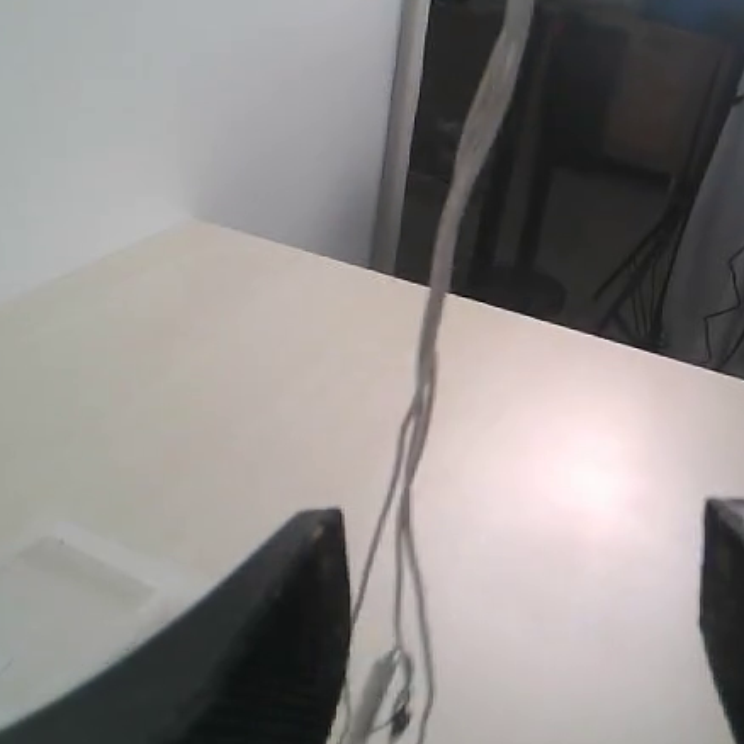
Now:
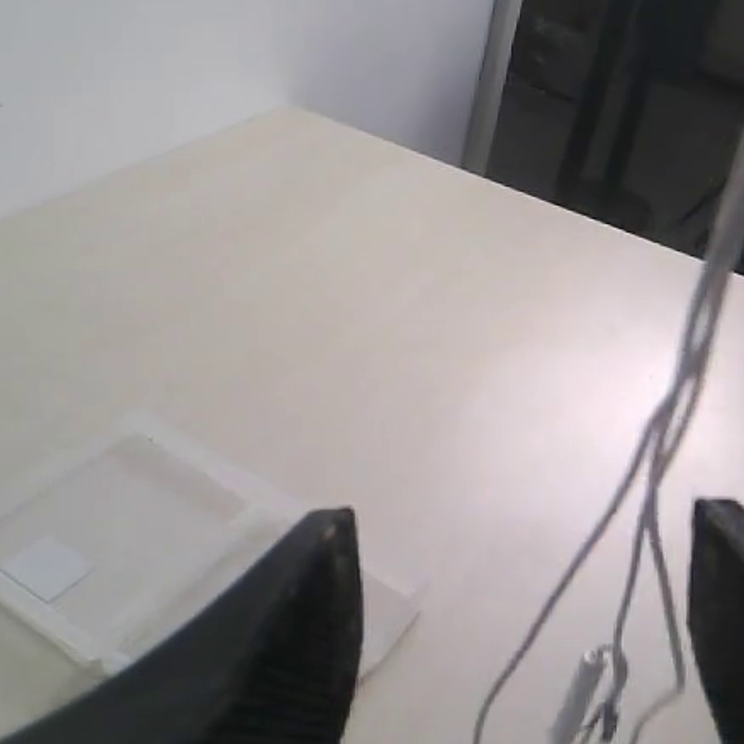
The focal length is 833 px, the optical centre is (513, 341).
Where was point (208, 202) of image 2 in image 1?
[114, 316]
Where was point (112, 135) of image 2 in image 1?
[19, 260]
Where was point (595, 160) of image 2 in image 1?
[506, 247]
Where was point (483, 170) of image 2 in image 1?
[391, 269]
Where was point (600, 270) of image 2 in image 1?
[492, 350]
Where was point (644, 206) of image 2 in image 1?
[556, 287]
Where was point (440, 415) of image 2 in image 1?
[342, 494]
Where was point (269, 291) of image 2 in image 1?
[175, 394]
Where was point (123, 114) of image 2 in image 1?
[28, 241]
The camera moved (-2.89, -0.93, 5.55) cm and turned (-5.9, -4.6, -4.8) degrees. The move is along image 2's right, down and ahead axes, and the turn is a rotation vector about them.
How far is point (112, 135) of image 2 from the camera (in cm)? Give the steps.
Same point in image 1: (19, 260)
Lens distortion: small
Without the rotation = (19, 260) rotated by (5.9, 4.6, 4.8) degrees = (109, 140)
Disparity in y = 140 - 135 = 5 px, too small to triangulate
Depth by eye ~ 64.0 cm
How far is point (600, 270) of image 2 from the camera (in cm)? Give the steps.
Same point in image 1: (492, 350)
Lens distortion: small
Without the rotation = (492, 350) rotated by (5.9, 4.6, 4.8) degrees = (562, 265)
Disparity in x = 562 - 600 = -38 px
Pixels from centre = 562 - 513 = 49 px
Depth = (focal length * move right - pixels from centre * move ahead) / disparity = (833 * (-2.89) - 49 * 5.55) / (-38) = (-2407.37 - 271.95) / (-38) = -2679.32 / (-38) = 70.5 cm
